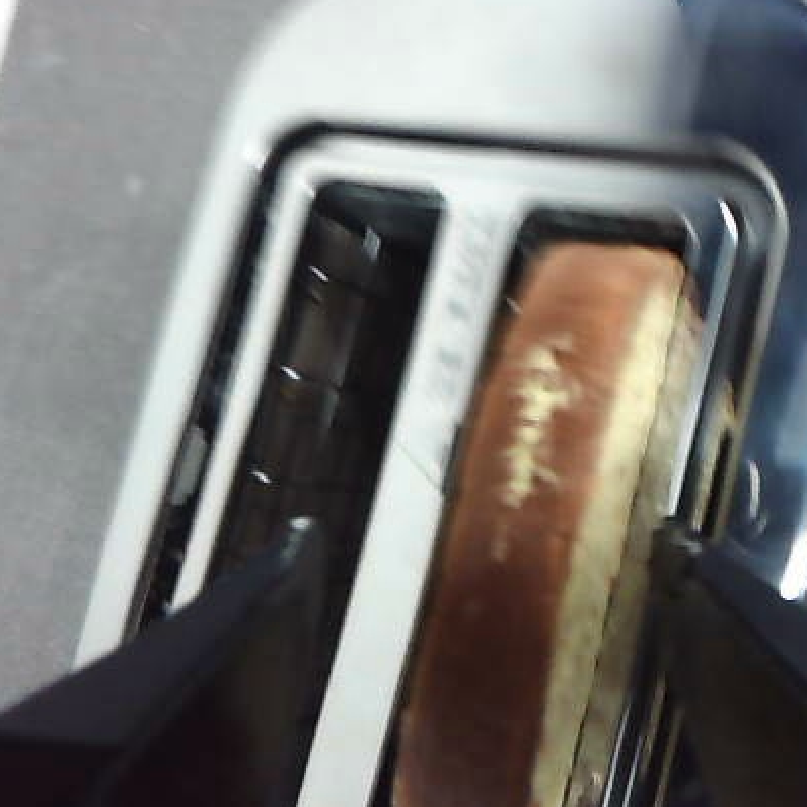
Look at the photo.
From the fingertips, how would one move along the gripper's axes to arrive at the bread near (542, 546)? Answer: 0.3 inches to the right, 0.2 inches up, 0.3 inches back
